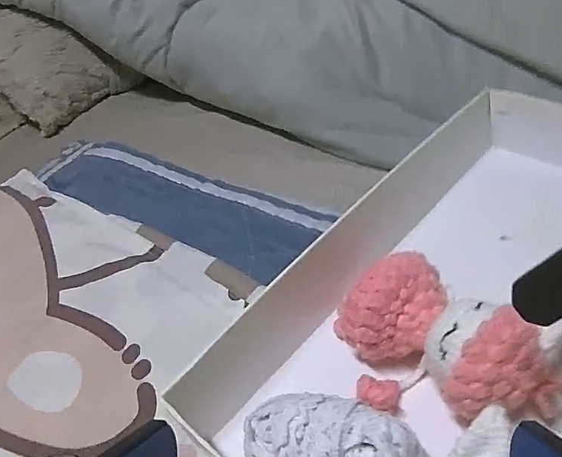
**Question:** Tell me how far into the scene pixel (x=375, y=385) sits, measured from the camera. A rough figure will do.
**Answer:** 26 centimetres from the camera.

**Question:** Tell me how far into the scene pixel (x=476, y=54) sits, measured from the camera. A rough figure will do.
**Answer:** 40 centimetres from the camera.

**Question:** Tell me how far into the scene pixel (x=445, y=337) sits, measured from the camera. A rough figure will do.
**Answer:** 23 centimetres from the camera.

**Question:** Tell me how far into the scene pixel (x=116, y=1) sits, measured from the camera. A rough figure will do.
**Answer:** 60 centimetres from the camera.

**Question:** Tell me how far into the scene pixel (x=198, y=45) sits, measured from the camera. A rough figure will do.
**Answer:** 56 centimetres from the camera.

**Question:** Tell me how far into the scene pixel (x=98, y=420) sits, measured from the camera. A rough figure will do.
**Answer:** 30 centimetres from the camera.

